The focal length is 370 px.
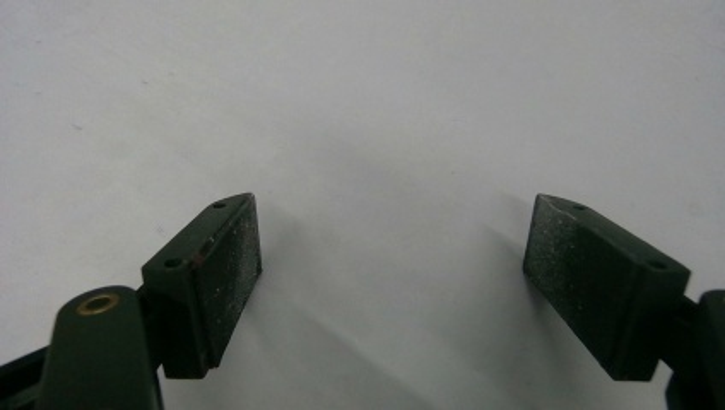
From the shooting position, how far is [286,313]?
0.323ft

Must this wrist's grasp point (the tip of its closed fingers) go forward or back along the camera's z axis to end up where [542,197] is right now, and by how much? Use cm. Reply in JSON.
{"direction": "back", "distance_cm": 2.7}

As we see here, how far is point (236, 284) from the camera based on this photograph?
77 millimetres

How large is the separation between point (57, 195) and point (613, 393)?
0.160 m

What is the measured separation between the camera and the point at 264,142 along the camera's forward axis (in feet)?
0.402

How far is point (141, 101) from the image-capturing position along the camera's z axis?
0.427ft

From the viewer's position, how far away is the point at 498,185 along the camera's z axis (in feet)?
0.380

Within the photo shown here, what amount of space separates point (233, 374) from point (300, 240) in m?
0.038

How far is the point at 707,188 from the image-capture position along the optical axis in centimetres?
11.6

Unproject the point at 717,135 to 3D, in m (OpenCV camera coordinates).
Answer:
(0.120, -0.023, 0.125)

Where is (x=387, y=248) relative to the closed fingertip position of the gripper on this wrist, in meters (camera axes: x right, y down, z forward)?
(-0.002, 0.006, -0.006)

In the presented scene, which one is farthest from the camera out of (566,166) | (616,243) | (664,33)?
(664,33)

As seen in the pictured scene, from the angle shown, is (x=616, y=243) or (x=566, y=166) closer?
(x=616, y=243)

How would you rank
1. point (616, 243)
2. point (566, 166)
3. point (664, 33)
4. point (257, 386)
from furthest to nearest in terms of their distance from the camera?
point (664, 33), point (566, 166), point (257, 386), point (616, 243)

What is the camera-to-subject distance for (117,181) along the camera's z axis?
4.56 inches

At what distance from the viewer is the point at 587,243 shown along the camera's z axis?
0.071 meters

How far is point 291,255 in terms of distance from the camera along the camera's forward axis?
0.105 metres

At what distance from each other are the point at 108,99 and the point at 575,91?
0.547 feet

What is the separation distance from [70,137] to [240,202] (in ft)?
0.275

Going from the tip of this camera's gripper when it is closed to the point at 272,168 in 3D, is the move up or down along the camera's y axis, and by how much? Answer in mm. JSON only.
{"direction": "up", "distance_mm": 18}

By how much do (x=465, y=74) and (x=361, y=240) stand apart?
7.6cm

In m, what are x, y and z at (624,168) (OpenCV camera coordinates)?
(0.085, -0.012, 0.119)

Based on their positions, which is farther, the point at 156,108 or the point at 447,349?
the point at 156,108

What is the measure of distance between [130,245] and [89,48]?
0.089m

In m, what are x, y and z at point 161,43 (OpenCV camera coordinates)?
(-0.078, -0.063, 0.143)

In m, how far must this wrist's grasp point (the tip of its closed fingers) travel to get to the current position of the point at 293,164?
0.037

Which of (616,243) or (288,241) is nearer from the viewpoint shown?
(616,243)
